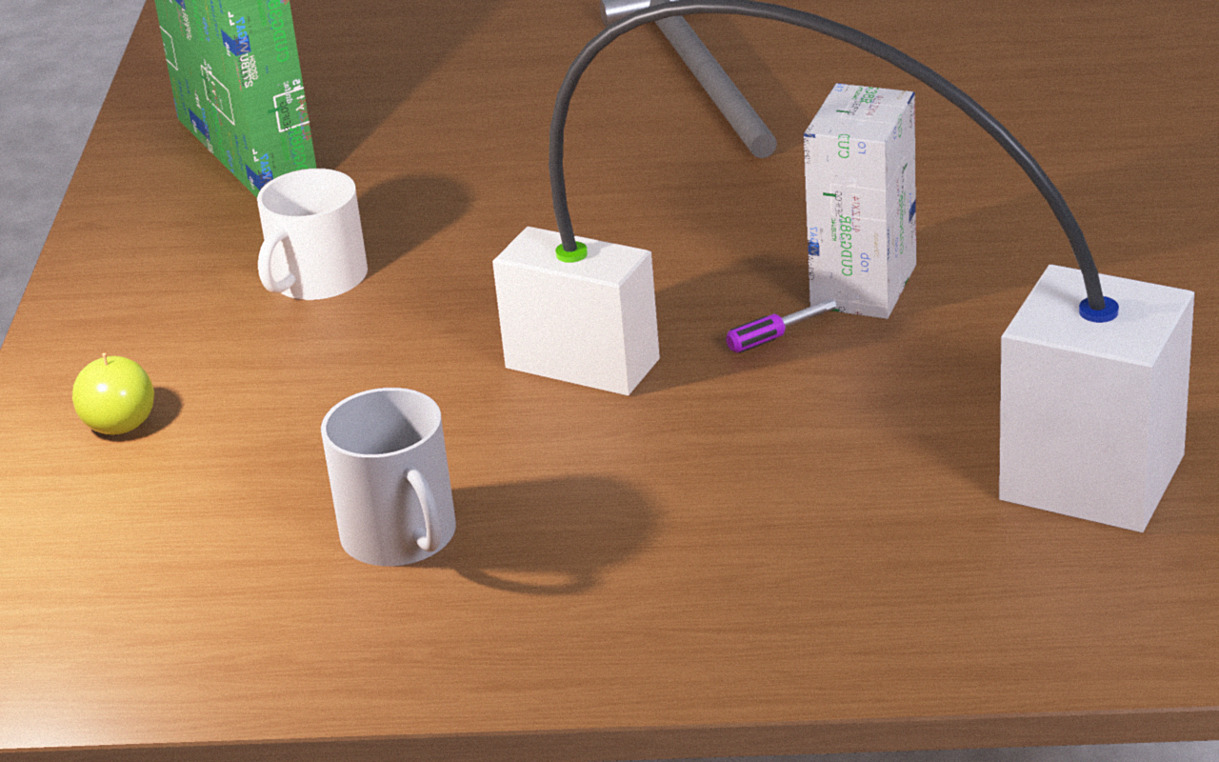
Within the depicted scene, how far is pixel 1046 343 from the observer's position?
5.702 ft

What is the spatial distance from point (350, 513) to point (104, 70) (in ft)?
7.440

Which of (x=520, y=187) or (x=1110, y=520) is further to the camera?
(x=520, y=187)

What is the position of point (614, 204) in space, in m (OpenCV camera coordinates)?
(0.005, -0.155, 2.225)

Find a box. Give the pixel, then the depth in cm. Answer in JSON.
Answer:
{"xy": [861, 198], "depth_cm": 198.4}

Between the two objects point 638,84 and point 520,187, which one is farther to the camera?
point 638,84

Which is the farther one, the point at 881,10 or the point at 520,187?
the point at 881,10

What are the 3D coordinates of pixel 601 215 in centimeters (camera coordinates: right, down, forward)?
(-0.7, -14.4, 221.0)

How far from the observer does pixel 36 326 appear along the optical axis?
2131 mm

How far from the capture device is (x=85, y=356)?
82.12 inches

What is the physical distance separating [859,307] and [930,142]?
0.290 meters

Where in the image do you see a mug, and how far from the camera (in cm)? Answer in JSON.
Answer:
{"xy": [310, 234], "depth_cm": 209.7}

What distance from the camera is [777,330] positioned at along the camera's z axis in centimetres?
201.7

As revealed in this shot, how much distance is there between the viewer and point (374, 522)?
180.2 centimetres

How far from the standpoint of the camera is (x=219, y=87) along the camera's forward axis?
2.263 meters

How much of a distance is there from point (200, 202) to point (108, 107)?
9.06 inches

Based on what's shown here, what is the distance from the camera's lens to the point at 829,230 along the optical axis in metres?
2.013

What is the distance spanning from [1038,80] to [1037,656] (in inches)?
32.19

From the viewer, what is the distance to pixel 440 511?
1.821 meters
